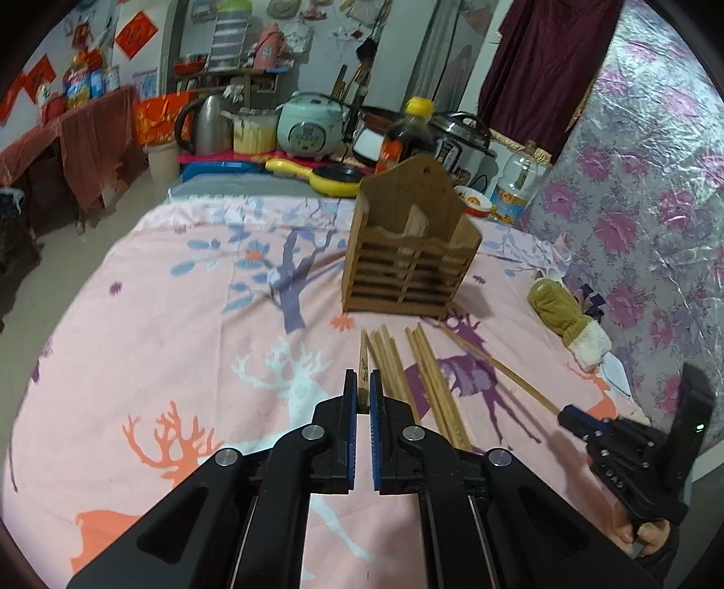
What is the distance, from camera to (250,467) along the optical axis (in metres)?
0.062

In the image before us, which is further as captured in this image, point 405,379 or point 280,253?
point 280,253

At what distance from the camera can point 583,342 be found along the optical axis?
371 mm

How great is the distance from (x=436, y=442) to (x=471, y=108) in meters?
1.367

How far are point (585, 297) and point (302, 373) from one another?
53.4cm

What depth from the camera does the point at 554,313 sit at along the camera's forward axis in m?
0.406

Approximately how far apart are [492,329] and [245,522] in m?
0.405

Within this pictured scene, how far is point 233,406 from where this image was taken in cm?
22.7

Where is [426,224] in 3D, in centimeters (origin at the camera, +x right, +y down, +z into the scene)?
(6.7, -9.1, 28.7)

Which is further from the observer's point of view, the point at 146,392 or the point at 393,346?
the point at 393,346

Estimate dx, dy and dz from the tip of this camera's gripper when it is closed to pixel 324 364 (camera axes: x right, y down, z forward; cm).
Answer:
(-4.1, 2.3, 15.6)

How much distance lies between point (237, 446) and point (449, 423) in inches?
8.09

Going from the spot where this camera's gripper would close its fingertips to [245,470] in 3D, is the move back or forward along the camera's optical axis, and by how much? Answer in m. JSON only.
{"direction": "back", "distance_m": 0.072}

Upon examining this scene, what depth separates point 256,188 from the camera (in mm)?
607

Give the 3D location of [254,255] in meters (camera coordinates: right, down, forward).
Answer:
(-0.163, -0.079, 0.391)

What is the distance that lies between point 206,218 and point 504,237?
2.275ft

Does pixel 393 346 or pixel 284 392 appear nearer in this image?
pixel 284 392

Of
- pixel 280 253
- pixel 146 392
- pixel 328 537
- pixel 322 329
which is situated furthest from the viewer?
pixel 280 253

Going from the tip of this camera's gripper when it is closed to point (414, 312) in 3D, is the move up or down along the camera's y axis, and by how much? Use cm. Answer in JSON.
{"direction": "up", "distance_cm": 3.0}

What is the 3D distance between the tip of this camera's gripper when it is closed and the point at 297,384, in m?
0.151

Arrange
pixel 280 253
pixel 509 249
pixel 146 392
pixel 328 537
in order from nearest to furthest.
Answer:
pixel 328 537 → pixel 146 392 → pixel 280 253 → pixel 509 249

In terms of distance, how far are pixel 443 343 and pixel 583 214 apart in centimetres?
60.5

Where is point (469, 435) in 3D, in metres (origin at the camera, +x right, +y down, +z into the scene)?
(0.111, 0.134, 0.258)

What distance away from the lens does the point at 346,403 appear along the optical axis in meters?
0.089

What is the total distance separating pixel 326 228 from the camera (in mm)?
488

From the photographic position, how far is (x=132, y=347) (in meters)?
0.232

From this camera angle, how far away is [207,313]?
0.294 meters
